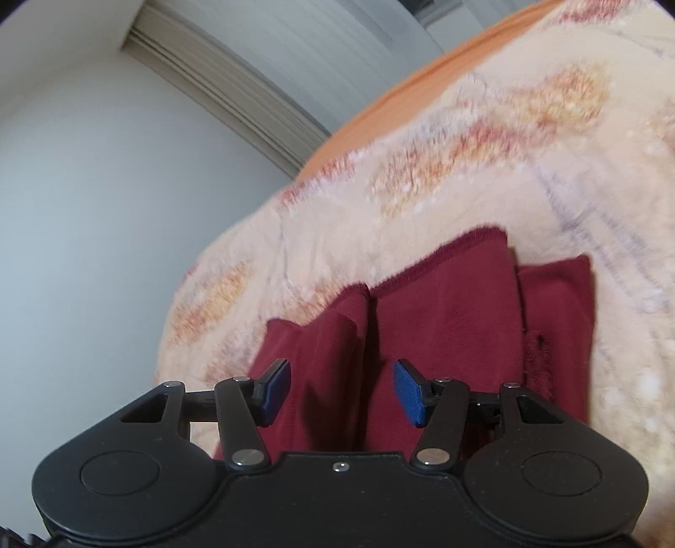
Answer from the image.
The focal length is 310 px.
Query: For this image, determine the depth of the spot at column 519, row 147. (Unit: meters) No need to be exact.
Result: approximately 0.20 metres
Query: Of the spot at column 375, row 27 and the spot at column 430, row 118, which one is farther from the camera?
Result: the spot at column 375, row 27
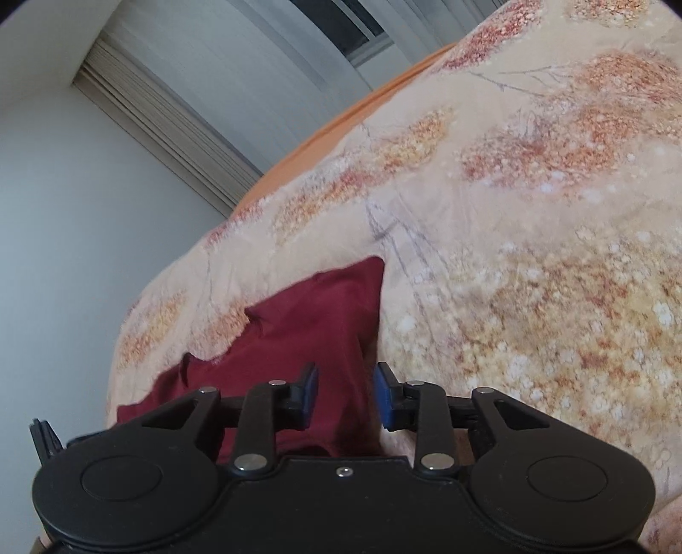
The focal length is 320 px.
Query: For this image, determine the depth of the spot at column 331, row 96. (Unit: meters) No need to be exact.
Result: approximately 2.04 metres
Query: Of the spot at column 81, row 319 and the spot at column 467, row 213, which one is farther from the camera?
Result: the spot at column 81, row 319
